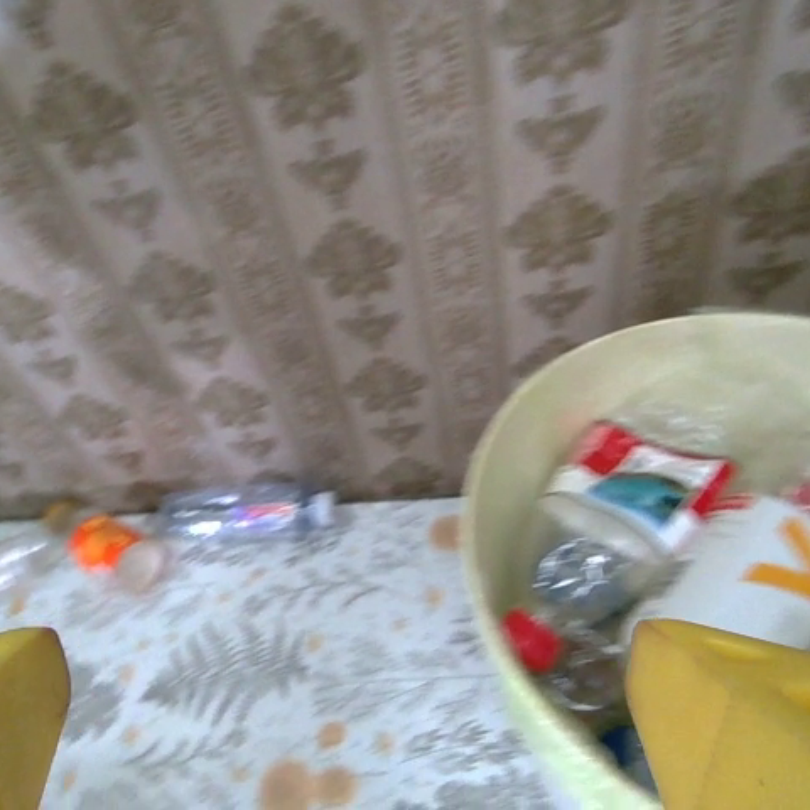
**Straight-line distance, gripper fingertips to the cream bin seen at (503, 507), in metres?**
0.293m

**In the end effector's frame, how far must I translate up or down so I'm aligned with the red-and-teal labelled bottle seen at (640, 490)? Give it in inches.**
4.8in down

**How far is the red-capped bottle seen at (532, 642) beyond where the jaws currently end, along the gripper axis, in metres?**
0.185m

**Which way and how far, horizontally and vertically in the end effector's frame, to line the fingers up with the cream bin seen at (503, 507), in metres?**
0.093m right / 0.137m down

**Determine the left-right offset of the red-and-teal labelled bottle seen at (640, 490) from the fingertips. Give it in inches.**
6.5in right

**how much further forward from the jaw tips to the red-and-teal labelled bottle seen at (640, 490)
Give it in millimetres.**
232mm

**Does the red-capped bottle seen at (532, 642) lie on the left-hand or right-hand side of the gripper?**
right

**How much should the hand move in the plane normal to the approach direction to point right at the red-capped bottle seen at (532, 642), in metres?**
0.100m right / 0.183m down

